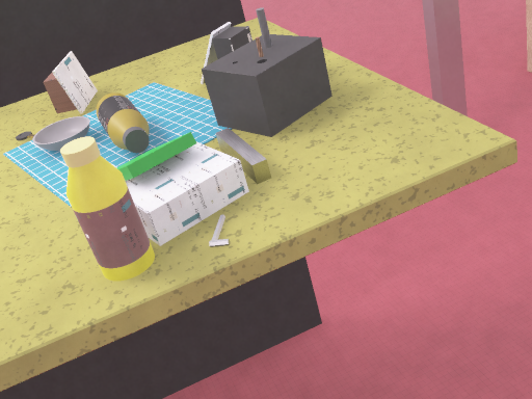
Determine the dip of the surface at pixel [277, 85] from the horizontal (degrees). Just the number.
90
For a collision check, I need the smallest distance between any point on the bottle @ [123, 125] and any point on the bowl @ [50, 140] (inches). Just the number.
0.5
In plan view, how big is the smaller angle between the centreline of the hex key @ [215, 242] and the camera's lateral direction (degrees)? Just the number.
81
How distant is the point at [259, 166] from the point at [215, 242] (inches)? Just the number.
4.5
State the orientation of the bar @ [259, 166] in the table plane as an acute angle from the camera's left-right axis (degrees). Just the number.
65
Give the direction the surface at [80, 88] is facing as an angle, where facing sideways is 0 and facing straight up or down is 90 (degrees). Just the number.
12
